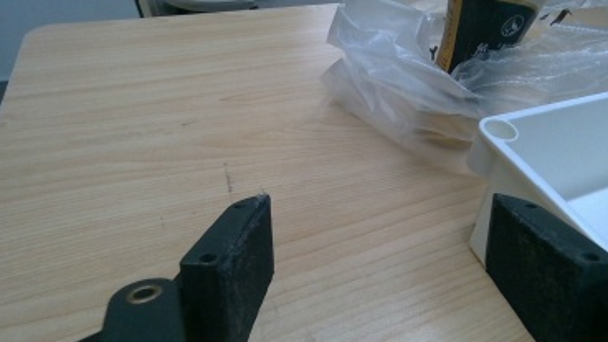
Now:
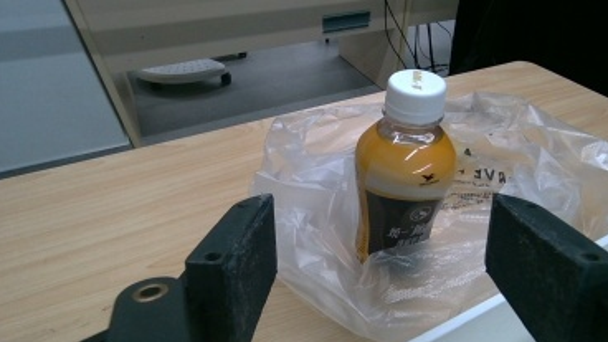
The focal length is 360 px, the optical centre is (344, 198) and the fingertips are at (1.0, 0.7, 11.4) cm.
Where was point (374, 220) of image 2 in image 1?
[462, 32]
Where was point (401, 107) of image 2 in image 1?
out of view
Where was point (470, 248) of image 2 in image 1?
[564, 57]
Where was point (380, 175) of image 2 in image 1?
out of view
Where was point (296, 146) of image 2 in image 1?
out of view
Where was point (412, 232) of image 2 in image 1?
[499, 49]
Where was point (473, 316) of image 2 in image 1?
[576, 103]
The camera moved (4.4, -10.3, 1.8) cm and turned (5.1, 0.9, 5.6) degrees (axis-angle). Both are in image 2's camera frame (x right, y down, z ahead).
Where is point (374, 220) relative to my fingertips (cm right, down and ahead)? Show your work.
In image 1: (462, 32)
Lens distortion: small
Corrected for the turn = (462, 32) rotated by (-5.1, -0.9, -5.6) degrees = (437, 60)
Parallax in y = 60 - 220 = -160 px
Pixels from centre = 60 - 198 = -138 px
Depth = (focal length · move down - pixels from centre · move ahead) / parallax = (360 · (-10.3) - (-138) · 1.8) / (-160) = (-3708 - (-248.4)) / (-160) = -3459.6 / (-160) = 21.6 cm
Right of the camera = (x - centre x) · depth / focal length = (374 - 344) · 21.6 / 360 = 1.8 cm
Down from the camera = (y - centre y) · depth / focal length = (220 - 198) · 21.6 / 360 = 1.3 cm
From the fingertips = (right, down, depth) - fingertips = (1.8, 1.3, 21.6) - (1.0, 0.7, 11.4) = (0.8, 0.6, 10.2) cm
Would closing now pinch that exact spot? no
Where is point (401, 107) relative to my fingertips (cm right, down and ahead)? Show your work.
In image 1: out of view, so can't triangulate
Depth ≈ 17.7 cm
Right of the camera = (x - centre x) · depth / focal length = (401 - 344) · 17.7 / 360 = 2.8 cm
Down from the camera = (y - centre y) · depth / focal length = (107 - 198) · 17.7 / 360 = -4.5 cm
From the fingertips = (right, down, depth) - fingertips = (2.8, -4.5, 17.7) - (1.0, 0.7, 11.4) = (1.8, -5.2, 6.3) cm
Would closing now pinch that exact spot? no
